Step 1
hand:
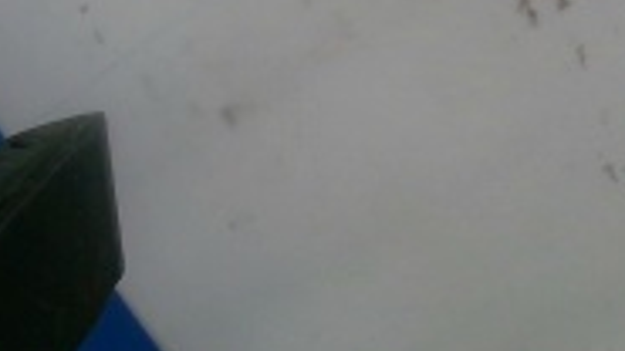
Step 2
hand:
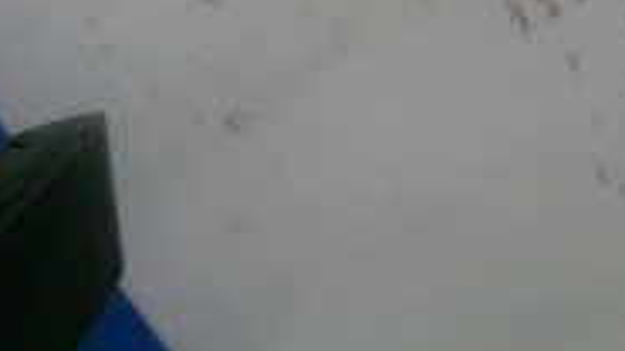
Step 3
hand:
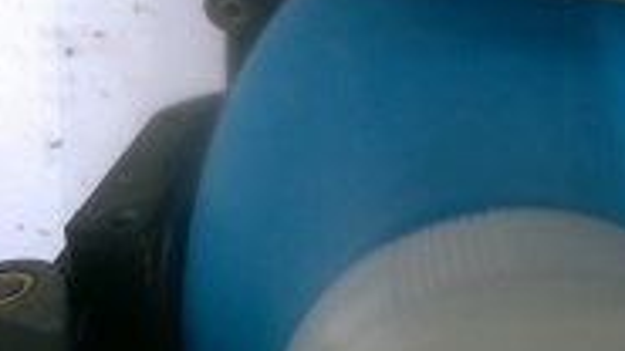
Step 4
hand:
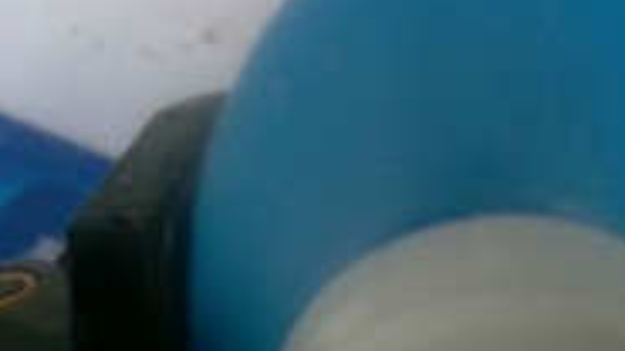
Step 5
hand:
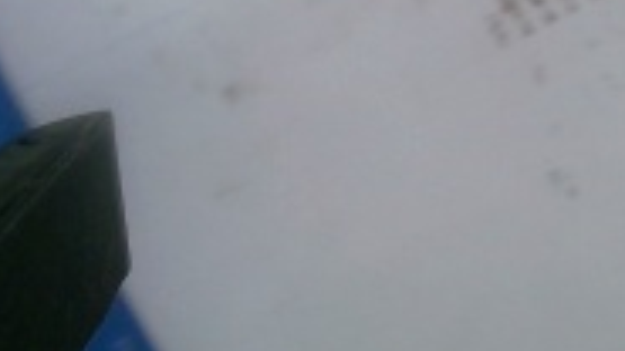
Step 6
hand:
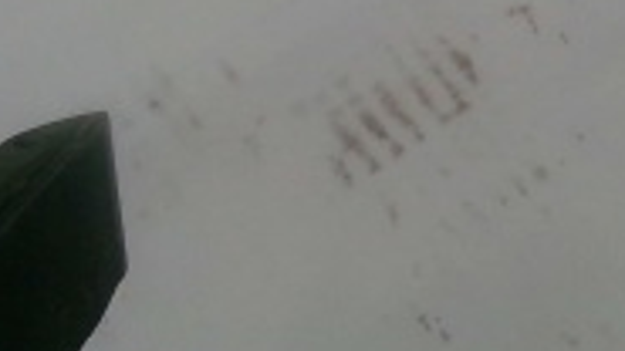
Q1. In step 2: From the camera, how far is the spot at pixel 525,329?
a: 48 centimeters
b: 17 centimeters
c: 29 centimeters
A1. c

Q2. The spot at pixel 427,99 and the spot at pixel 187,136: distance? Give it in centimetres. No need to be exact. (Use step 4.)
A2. 4 centimeters

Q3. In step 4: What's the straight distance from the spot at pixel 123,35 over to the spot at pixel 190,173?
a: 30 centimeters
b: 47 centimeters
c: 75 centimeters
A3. a

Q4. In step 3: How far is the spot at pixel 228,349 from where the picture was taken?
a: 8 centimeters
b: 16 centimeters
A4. a

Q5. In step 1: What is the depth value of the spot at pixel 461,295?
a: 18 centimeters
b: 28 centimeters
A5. b

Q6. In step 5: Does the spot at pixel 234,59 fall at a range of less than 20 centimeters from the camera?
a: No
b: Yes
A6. a

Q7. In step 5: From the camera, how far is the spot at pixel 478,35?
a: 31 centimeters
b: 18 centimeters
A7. a

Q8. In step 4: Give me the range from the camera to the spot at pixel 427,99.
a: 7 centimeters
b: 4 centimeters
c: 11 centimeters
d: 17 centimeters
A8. a

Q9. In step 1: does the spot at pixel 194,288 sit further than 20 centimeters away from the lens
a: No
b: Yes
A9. b

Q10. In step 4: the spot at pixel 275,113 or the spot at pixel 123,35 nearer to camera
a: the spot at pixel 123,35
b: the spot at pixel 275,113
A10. b

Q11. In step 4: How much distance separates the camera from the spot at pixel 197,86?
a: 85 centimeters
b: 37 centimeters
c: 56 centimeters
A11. b

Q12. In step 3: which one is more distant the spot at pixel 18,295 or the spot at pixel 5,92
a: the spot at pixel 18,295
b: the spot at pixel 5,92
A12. b

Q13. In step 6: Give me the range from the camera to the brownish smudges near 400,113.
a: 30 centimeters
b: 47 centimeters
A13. a

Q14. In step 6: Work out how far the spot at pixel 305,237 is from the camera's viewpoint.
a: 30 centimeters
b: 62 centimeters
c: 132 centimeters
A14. a

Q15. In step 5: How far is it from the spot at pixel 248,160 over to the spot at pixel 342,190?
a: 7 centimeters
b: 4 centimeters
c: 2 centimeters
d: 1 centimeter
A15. b

